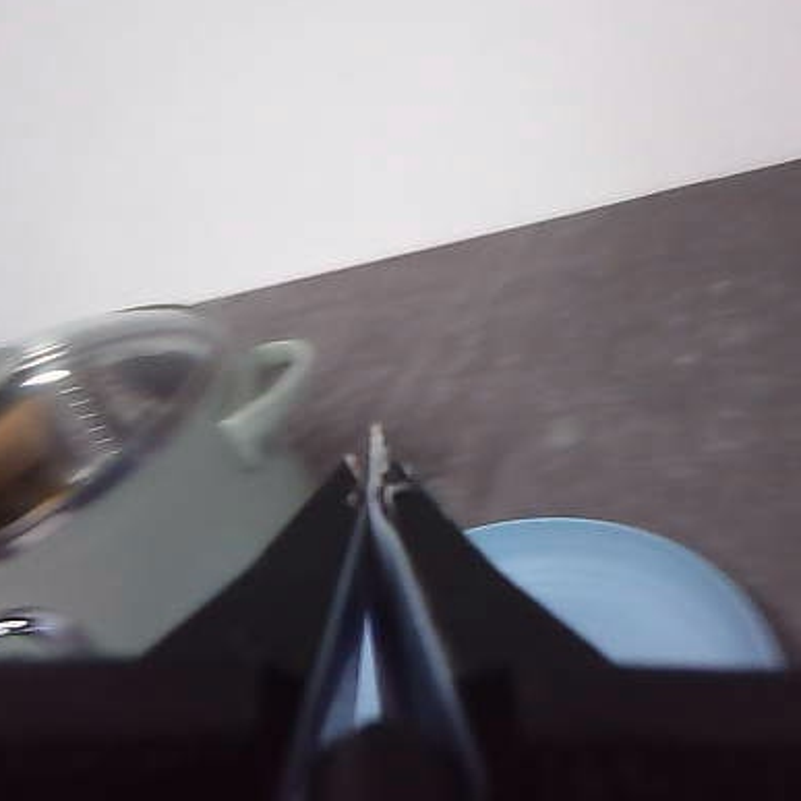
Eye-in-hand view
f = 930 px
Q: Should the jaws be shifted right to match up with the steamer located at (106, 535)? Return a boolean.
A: False
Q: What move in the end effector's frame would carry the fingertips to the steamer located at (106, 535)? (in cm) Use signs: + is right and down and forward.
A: [-9.7, 13.3, 17.5]
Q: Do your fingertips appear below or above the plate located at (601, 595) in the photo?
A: Above
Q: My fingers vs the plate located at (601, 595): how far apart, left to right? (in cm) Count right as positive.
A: 9.5
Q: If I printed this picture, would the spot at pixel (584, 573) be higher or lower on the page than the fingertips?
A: Lower
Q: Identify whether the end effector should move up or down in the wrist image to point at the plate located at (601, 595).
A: down
